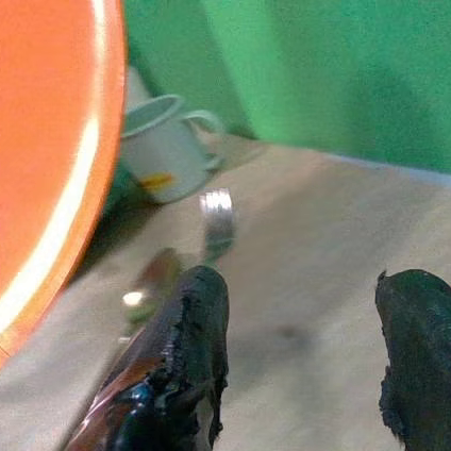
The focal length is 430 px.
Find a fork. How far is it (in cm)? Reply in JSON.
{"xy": [217, 213], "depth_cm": 36.2}
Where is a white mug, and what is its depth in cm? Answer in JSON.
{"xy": [162, 145], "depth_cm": 38.3}
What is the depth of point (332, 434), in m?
0.19
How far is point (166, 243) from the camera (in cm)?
36.3
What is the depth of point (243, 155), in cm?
43.6
